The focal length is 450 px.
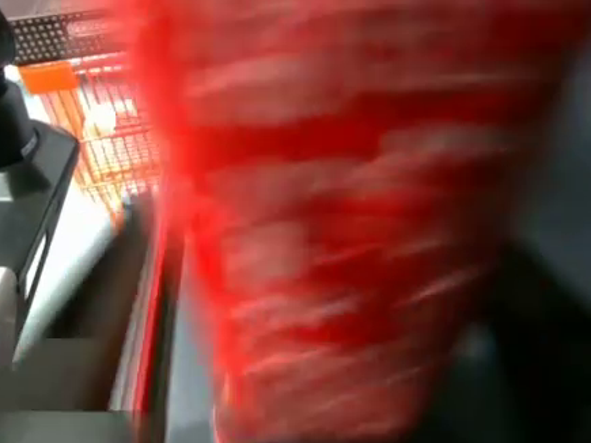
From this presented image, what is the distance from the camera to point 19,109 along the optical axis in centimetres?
43.7

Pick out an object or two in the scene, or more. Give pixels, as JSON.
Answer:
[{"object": "red can", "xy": [347, 207]}]

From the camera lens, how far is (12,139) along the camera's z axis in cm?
43.9

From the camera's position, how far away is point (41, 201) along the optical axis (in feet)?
1.46

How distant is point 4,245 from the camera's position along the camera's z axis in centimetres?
39.8
